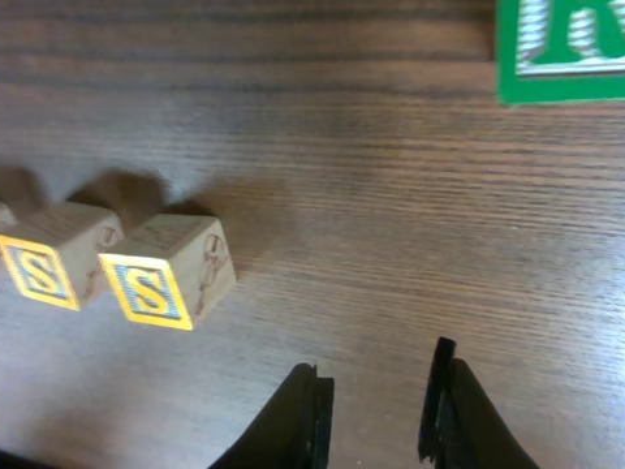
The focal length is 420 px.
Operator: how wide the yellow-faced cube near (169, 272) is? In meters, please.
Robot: That'd be about 0.041 meters.
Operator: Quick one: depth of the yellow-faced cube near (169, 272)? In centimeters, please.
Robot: Somewhere near 13.8 centimeters.
